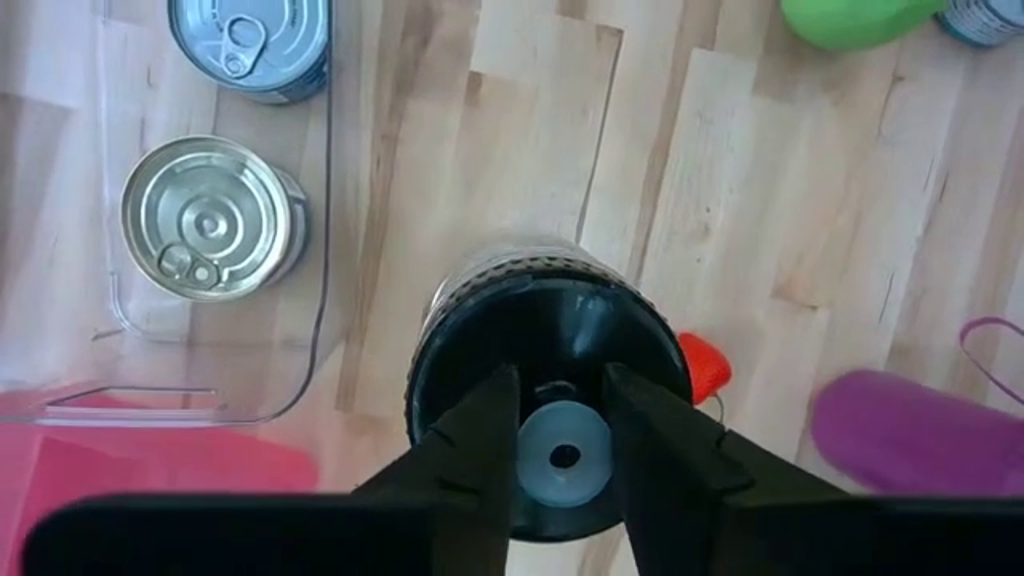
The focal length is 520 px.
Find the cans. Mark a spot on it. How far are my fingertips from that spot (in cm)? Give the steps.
Where the fingertips would meet: at (564, 383), depth: about 11.0 cm
Cans: at (213, 220), depth: about 27.0 cm
Ahead = object depth - fingertip depth = 27.0 - 11.0 = 16.0 cm
Right of the fingertips: about -16.9 cm
Down from the fingertips: about -5.7 cm
Distance = sqrt(ahead^2 + right^2 + down^2) = sqrt(16.0^2 + (-16.9)^2 + (-5.7)^2) = 24.0 cm
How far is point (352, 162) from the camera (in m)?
0.313
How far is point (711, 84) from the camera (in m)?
0.321
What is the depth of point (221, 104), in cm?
30.5
